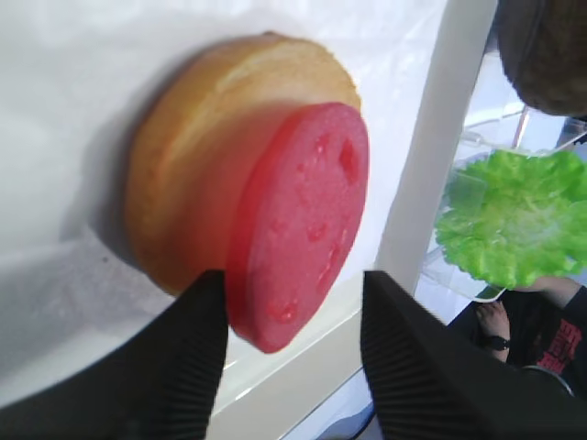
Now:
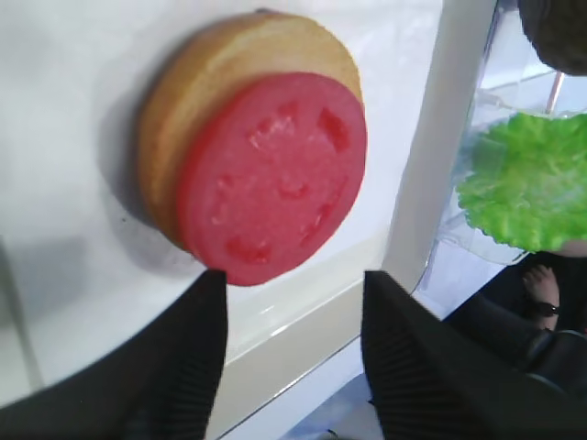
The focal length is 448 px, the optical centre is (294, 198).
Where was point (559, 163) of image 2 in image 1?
[535, 200]
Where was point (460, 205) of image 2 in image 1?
[438, 241]
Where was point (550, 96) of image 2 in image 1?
[516, 134]
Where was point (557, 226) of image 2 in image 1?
[532, 263]
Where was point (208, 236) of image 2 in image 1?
hidden
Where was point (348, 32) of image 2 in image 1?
[348, 61]
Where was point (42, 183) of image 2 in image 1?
[13, 216]
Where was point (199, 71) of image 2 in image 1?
[207, 92]
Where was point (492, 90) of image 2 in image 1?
[472, 127]
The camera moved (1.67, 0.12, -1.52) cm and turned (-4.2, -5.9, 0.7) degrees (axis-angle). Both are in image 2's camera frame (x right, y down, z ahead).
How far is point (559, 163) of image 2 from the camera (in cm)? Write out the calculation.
Same point in image 1: (535, 200)
Lens distortion: small
Corrected for the turn = (535, 200) rotated by (4.2, 5.9, -0.7) degrees = (599, 163)
Disparity in x = 599 - 559 = 40 px
Pixels from centre = 599 - 294 = 305 px
Depth = (focal length * move right - pixels from centre * move ahead) / disparity = (448 * 1.67 - 305 * (-1.52)) / 40 = (748.16 - (-463.6)) / 40 = 1211.76 / 40 = 30.3 cm
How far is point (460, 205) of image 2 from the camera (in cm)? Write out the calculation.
Same point in image 1: (438, 241)
Lens distortion: small
Corrected for the turn = (438, 241) rotated by (4.2, 5.9, -0.7) degrees = (490, 207)
Disparity in x = 490 - 460 = 30 px
Pixels from centre = 490 - 294 = 196 px
Depth = (focal length * move right - pixels from centre * move ahead) / disparity = (448 * 1.67 - 196 * (-1.52)) / 30 = (748.16 - (-297.92)) / 30 = 1046.08 / 30 = 34.9 cm
